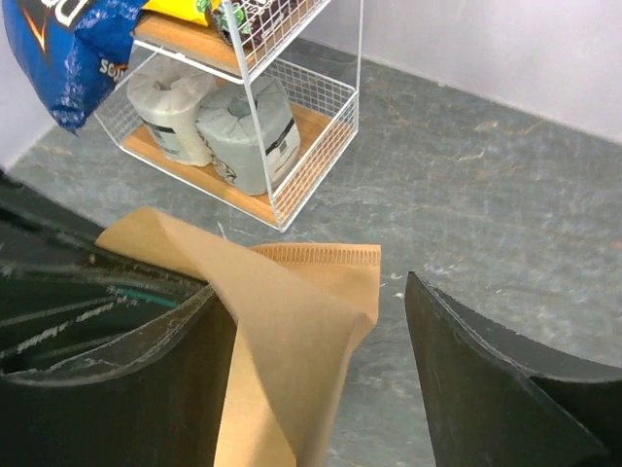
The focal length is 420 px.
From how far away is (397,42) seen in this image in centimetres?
64.4

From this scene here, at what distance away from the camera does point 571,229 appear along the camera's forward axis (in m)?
0.517

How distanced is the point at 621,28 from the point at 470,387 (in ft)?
1.882

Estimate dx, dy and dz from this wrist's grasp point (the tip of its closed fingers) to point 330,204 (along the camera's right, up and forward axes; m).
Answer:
(0.023, 0.057, 0.415)

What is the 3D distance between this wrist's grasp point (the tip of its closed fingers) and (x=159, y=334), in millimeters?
67

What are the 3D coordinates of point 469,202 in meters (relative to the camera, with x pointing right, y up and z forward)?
(0.212, 0.041, 0.548)

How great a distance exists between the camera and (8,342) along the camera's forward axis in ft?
0.430

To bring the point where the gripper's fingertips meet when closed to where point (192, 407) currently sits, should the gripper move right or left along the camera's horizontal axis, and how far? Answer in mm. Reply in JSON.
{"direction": "left", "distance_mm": 31}

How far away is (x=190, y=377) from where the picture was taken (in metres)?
0.097

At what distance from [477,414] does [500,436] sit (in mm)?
10

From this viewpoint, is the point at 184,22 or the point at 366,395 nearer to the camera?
the point at 184,22

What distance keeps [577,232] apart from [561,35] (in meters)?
0.248

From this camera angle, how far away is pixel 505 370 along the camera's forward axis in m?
0.068

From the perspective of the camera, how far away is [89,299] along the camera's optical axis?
136 millimetres

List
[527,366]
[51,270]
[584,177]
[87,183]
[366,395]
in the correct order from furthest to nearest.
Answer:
[87,183], [584,177], [366,395], [51,270], [527,366]

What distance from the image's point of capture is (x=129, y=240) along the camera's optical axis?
14.0 cm

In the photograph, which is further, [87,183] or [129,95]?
[87,183]

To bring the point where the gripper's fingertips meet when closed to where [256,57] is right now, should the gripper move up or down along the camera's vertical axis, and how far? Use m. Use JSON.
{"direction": "up", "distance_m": 0.158}

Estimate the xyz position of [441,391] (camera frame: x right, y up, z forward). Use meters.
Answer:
(0.033, -0.040, 0.105)

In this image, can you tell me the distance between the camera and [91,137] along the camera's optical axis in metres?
0.661

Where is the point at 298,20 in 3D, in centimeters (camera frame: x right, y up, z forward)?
(-1.0, 18.7, 36.7)

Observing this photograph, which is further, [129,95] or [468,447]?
[129,95]

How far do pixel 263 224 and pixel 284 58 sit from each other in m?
0.323

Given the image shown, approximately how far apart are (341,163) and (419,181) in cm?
11.2

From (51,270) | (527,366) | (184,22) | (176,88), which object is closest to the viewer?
(527,366)

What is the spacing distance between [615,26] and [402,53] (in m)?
0.283

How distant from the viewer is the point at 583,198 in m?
0.535
